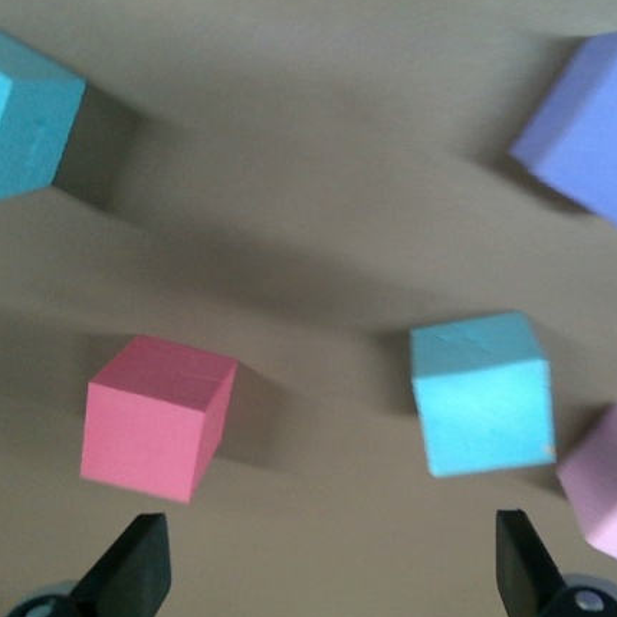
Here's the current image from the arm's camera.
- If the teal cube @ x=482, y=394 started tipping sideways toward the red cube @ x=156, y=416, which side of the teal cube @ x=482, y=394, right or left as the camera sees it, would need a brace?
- Left
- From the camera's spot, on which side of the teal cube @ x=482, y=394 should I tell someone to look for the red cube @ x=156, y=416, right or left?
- Left
